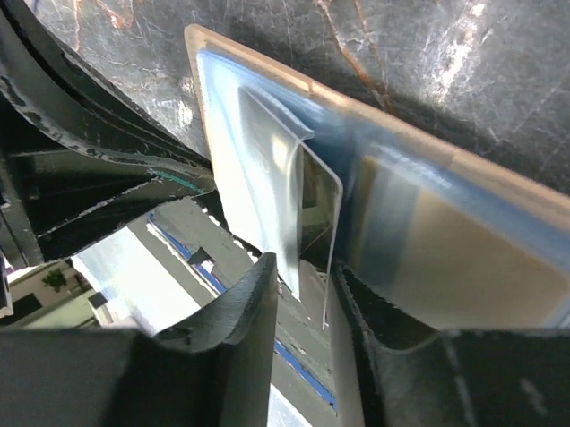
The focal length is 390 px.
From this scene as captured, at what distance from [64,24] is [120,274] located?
12.70 inches

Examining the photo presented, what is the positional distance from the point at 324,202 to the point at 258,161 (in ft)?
0.093

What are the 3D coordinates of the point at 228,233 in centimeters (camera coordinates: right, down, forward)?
(-3.1, 1.1, 21.4)

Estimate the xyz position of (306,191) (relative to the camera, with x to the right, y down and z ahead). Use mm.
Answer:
(7, -7, 125)

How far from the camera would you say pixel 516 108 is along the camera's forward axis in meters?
0.079

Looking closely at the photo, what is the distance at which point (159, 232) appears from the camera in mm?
288

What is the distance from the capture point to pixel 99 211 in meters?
0.158

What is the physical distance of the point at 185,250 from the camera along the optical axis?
27.4 cm

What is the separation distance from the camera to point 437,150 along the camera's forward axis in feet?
0.304

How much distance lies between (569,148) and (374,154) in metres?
0.045

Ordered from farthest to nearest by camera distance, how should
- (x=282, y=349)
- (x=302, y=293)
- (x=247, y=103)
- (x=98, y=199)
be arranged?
(x=282, y=349) → (x=302, y=293) → (x=98, y=199) → (x=247, y=103)

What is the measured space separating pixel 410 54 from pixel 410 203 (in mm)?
38

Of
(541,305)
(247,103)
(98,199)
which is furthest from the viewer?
(98,199)

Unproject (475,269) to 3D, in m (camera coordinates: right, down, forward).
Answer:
(0.049, 0.014, 0.097)

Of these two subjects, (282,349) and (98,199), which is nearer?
(98,199)

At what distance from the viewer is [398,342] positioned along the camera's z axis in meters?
0.066

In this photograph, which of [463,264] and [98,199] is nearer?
[463,264]

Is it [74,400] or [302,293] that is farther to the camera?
[302,293]

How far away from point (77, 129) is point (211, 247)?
0.458 ft

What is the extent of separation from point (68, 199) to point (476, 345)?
0.146 metres

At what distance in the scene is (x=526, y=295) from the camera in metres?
0.089

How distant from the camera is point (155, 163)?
0.485 ft

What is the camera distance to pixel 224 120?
5.41 inches
